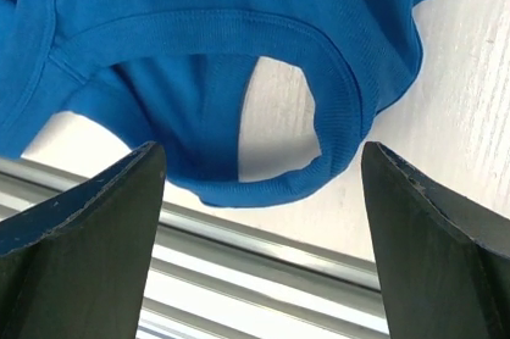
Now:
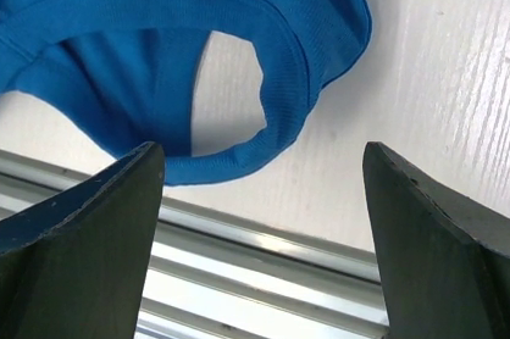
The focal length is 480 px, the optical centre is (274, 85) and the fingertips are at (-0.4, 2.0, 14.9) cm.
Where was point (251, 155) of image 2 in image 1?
[305, 182]
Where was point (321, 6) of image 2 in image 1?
[373, 36]
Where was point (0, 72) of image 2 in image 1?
[55, 94]
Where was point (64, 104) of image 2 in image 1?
[114, 125]
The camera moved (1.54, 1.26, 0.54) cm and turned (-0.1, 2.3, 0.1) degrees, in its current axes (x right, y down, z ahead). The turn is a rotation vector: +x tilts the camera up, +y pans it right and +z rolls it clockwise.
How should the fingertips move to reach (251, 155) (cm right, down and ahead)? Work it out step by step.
Match in image 1: (305, 182)
Lens distortion: small
Without the rotation = (305, 182) rotated by (0.1, -2.3, -0.1) degrees = (286, 181)
Parallax in x = 286 − 251 = 35 px
Pixels from centre = 286 − 274 = 12 px
Depth = (focal length × move right − pixels from centre × move ahead) / parallax = (480 × 1.54 − 12 × 0.54) / 35 = (739.2 − 6.48) / 35 = 732.72 / 35 = 20.9 cm
Right of the camera = (x − centre x) × depth / focal length = (251 − 274) × 20.9 / 480 = -1.0 cm
Down from the camera = (y − centre y) × depth / focal length = (155 − 85) × 20.9 / 480 = 3.0 cm
From the fingertips = (right, down, depth) − fingertips = (-1.0, 3.0, 20.9) − (-0.4, 2.0, 14.9) = (-0.6, 1.0, 6.0) cm
Between the fingers? no
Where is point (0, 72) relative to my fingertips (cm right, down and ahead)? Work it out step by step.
Match in image 1: (55, 94)
Lens distortion: small
Without the rotation = (55, 94) rotated by (0.1, -2.3, -0.1) degrees = (31, 94)
Parallax in x = 31 − 0 = 31 px
Pixels from centre = 31 − 274 = -243 px
Depth = (focal length × move right − pixels from centre × move ahead) / parallax = (480 × 1.54 − (-243) × 0.54) / 31 = (739.2 − (-131.22)) / 31 = 870.42 / 31 = 28.1 cm
Right of the camera ≈ -16.2 cm
Down from the camera ≈ -0.8 cm
From the fingertips = (right, down, depth) − fingertips = (-16.2, -0.8, 28.1) − (-0.4, 2.0, 14.9) = (-15.8, -2.8, 13.2) cm
Between the fingers? no
